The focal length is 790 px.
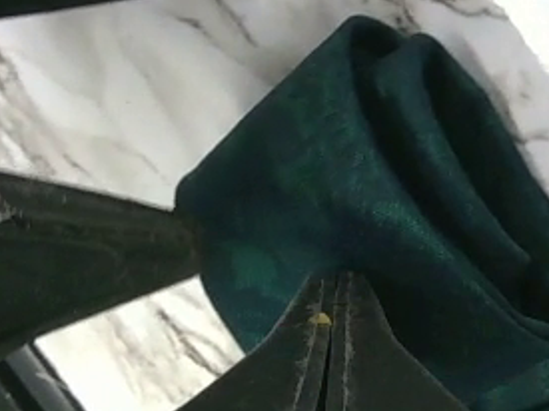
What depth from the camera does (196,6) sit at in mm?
198

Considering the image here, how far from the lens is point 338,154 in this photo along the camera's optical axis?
136mm

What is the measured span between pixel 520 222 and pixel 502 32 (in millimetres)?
39

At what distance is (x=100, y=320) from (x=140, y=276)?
0.487 ft

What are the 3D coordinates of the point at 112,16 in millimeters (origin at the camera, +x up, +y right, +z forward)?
(51, -43, 216)

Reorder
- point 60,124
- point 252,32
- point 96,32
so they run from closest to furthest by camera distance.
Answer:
1. point 252,32
2. point 96,32
3. point 60,124

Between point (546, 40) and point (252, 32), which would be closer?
point (546, 40)

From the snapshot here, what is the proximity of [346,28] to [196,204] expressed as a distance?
1.78 inches

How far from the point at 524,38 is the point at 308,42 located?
52mm

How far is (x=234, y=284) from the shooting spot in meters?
0.156

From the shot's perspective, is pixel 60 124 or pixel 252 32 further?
pixel 60 124

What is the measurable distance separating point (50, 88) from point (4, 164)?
4.0 cm

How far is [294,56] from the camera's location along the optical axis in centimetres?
18.7

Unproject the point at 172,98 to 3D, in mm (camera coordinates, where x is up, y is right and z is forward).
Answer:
(29, -27, 214)

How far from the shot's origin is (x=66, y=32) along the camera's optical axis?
0.747 feet

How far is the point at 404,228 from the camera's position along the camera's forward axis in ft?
0.438

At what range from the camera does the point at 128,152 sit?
231mm

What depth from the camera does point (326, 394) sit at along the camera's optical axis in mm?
90

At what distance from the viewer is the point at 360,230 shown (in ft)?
0.448

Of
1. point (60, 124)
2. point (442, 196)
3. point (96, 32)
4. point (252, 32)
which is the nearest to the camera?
point (442, 196)

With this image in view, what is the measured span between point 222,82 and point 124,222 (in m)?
0.092

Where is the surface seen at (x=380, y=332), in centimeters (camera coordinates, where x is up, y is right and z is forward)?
(-1.8, 1.5, 10.9)

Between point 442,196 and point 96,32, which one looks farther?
point 96,32
